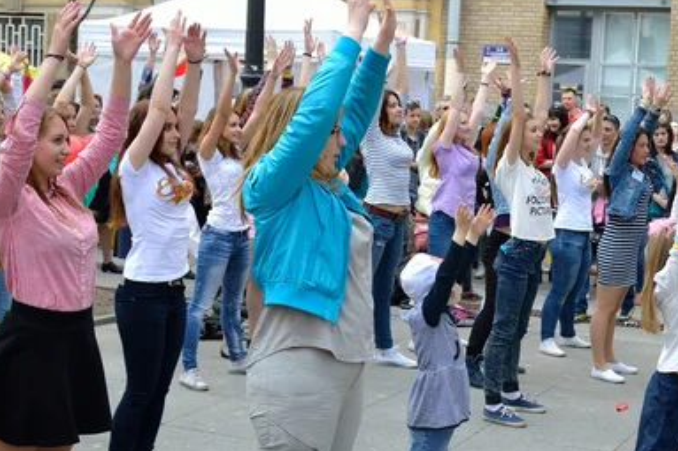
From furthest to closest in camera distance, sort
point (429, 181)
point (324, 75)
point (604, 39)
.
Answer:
point (604, 39) > point (429, 181) > point (324, 75)

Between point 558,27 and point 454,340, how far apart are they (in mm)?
16960

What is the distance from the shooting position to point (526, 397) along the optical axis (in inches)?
328

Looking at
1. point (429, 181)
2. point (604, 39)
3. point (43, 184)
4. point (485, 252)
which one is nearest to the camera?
point (43, 184)

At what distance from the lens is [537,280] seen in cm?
808

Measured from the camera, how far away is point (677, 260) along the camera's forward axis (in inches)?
218

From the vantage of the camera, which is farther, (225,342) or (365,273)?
(225,342)

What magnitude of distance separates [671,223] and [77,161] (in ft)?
9.10

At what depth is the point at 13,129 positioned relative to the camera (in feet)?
14.7

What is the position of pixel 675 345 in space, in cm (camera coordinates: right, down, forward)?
(150, 54, 554)

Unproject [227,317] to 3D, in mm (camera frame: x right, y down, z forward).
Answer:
(-770, 637, 8733)

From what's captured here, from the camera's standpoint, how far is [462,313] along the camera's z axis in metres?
10.7

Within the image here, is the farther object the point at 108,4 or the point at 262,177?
the point at 108,4

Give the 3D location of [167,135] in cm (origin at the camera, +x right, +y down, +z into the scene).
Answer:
(-83, -44, 616)

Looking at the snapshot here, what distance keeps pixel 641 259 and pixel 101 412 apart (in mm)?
8098

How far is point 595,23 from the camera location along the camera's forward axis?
21.3m

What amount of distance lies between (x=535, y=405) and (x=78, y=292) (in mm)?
4071

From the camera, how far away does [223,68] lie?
1482cm

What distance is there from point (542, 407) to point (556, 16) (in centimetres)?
1453

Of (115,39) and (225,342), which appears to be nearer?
(115,39)

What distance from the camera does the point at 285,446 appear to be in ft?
12.7

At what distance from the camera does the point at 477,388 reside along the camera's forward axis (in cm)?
843

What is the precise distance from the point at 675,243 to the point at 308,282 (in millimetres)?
2298
